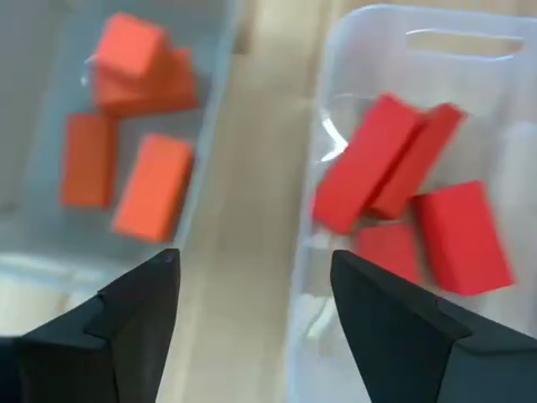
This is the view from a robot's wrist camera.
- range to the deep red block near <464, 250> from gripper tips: 0.152 meters
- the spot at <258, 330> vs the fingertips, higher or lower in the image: lower
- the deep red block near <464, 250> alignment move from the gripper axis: right: 0.121 meters; down: 0.037 meters
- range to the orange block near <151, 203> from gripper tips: 0.120 meters
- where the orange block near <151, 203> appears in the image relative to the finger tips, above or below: above
